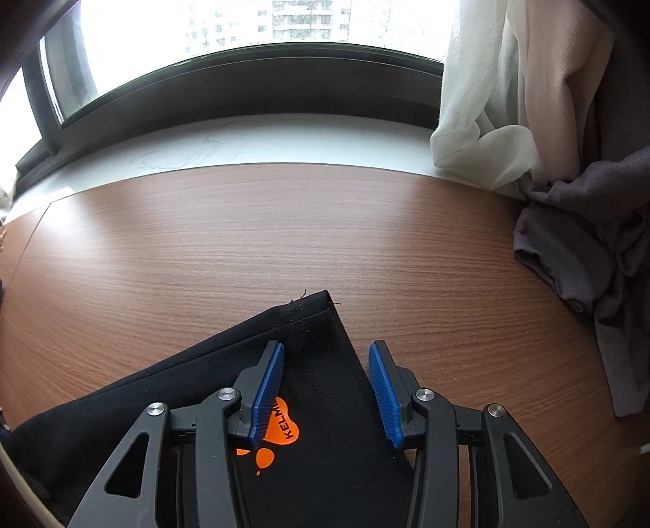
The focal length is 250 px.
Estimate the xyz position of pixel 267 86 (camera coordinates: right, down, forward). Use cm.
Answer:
(-7.3, -22.7, 22.8)

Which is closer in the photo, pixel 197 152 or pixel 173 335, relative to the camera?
pixel 173 335

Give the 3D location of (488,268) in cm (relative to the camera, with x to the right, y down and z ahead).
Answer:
(12.2, -0.6, 16.3)

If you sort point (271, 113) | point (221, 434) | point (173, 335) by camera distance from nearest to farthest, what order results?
1. point (221, 434)
2. point (173, 335)
3. point (271, 113)

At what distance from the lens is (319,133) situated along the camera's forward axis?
24.0 cm

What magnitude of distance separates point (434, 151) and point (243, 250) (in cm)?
19.4

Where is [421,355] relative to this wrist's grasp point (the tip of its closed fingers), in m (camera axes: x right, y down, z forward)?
(0.052, 0.008, 0.000)

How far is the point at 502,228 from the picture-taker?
0.186 metres

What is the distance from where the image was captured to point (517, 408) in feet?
0.363

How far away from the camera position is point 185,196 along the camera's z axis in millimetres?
185

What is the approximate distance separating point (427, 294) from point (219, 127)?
0.296 metres

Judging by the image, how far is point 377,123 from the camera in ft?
0.857

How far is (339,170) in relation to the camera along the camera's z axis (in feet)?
0.678

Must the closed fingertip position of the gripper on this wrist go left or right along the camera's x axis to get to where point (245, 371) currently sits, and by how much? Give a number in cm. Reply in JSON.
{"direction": "left", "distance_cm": 3.5}

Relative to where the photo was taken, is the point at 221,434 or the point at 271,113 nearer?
the point at 221,434

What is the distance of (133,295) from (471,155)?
1.024 ft

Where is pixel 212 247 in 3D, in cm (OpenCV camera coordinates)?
(-8.0, -2.0, 15.9)

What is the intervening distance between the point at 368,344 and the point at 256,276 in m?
0.078

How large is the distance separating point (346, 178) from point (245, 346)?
15.6 cm

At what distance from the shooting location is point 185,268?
0.491 feet

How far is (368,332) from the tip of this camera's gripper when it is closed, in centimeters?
2.3

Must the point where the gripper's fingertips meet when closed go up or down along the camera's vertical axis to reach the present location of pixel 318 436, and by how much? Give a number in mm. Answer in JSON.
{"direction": "down", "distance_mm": 42}

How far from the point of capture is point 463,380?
0.122 metres

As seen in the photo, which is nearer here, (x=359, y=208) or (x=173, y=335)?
(x=173, y=335)

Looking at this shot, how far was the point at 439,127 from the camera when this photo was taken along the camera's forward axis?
0.179m

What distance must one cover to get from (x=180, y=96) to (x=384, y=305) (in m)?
0.349

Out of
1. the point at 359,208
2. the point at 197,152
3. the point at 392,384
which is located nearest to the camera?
the point at 392,384
